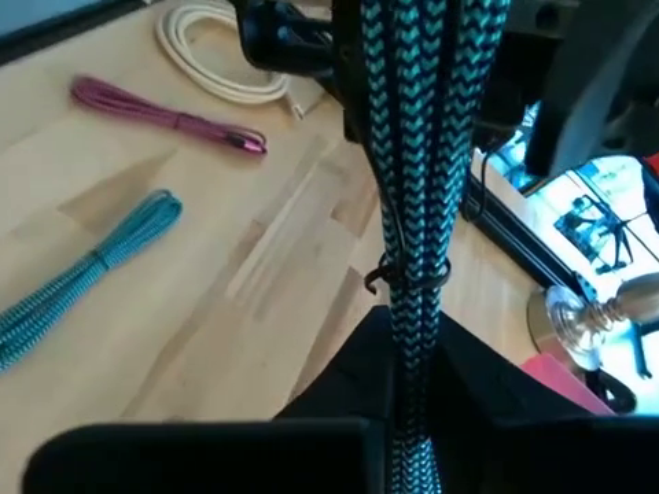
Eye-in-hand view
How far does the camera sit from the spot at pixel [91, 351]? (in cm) I'd estimate 29.3 centimeters.
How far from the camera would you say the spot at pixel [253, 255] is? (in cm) 39.5 centimeters or so.
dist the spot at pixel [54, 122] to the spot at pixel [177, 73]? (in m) Around 0.136 meters.
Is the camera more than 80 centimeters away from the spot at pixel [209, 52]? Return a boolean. false
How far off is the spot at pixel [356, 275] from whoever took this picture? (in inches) I'd estimate 17.9 inches.
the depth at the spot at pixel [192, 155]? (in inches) Its depth is about 16.2 inches.
